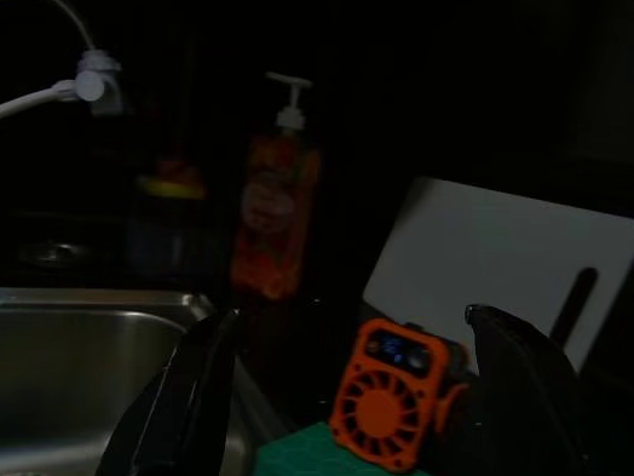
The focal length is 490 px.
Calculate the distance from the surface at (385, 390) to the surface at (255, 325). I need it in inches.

10.9

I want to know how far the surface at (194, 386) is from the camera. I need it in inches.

3.0

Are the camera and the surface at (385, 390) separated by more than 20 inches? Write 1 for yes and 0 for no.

0

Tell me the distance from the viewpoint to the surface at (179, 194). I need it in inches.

24.7

